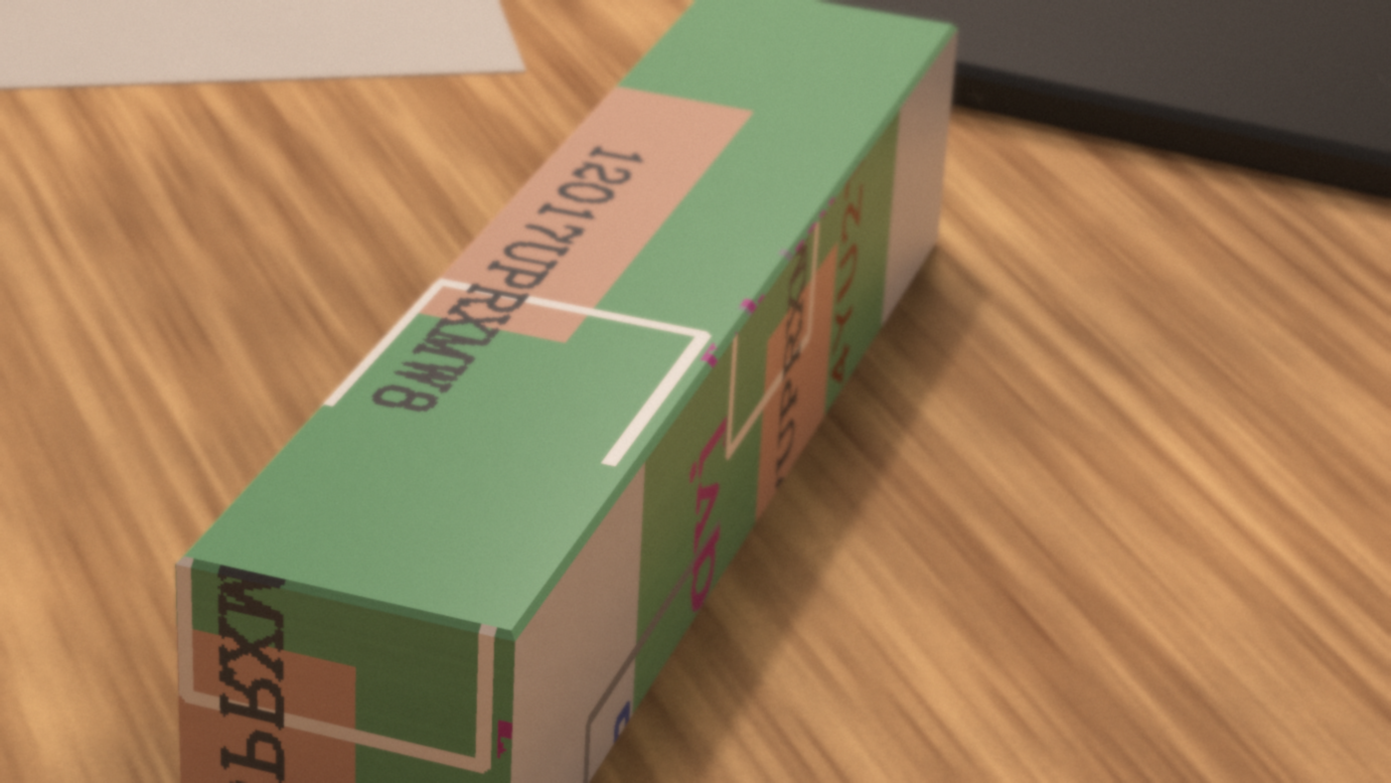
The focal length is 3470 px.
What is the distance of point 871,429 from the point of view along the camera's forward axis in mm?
506

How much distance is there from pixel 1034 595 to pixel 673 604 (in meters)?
0.054

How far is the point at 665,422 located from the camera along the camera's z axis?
426mm

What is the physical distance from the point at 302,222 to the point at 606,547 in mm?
162

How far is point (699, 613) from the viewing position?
459 mm

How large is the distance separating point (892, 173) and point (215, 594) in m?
0.161

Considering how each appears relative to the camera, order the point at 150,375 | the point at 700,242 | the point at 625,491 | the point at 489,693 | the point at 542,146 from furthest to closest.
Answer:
the point at 542,146 → the point at 150,375 → the point at 700,242 → the point at 625,491 → the point at 489,693

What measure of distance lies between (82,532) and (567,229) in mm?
77

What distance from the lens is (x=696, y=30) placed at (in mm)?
535

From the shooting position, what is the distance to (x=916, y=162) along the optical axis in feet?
1.751

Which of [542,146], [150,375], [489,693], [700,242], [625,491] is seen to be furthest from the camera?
[542,146]

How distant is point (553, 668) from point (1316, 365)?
6.95 inches

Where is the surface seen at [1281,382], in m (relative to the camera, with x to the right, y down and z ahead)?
(0.089, -0.001, 0.525)

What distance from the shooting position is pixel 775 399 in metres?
0.476

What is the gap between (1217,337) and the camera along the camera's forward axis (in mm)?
537

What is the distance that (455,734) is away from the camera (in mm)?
390

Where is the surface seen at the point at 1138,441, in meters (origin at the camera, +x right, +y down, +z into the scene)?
(0.065, 0.007, 0.507)

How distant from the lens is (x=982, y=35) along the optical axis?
61.8 centimetres

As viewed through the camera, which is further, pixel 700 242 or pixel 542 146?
pixel 542 146

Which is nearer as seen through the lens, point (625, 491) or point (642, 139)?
point (625, 491)

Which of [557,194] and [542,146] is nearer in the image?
[557,194]

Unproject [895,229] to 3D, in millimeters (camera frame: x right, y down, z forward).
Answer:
(30, -25, 529)

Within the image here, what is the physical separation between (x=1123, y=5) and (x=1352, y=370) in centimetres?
12.6
